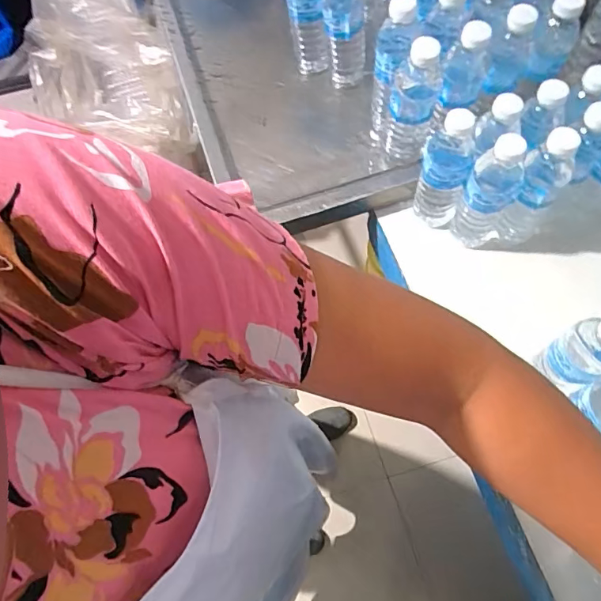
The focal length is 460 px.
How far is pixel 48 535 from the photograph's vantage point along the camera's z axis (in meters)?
0.175

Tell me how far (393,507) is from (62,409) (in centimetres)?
129.0

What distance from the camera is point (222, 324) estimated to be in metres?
0.200

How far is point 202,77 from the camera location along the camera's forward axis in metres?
0.787

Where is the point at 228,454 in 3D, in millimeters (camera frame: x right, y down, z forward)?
(-38, 82, 237)

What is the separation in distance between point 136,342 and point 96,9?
4.465 feet

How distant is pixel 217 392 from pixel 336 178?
0.517m

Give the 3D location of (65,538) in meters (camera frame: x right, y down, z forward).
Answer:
(-0.095, 0.097, 0.180)

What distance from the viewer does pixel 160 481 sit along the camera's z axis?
21.2 cm

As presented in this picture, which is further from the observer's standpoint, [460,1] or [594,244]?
[594,244]

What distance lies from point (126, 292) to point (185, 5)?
1013 mm

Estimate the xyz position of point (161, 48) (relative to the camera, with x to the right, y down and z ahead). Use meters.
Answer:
(-0.355, -0.639, 1.223)

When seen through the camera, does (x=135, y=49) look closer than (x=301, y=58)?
No

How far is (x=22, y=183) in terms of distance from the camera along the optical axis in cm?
16.3

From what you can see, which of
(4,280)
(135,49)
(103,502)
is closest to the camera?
(4,280)

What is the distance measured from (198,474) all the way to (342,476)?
120.4 cm

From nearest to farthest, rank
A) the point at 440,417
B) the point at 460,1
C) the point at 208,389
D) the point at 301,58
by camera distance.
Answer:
the point at 208,389
the point at 440,417
the point at 460,1
the point at 301,58

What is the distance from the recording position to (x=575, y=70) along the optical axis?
25.65 inches

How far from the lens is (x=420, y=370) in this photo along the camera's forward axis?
25.1cm

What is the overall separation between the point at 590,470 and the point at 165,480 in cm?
23.3

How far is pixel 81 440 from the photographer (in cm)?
18.2

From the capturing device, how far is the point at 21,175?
16.4 centimetres

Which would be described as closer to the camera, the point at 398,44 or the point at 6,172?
the point at 6,172
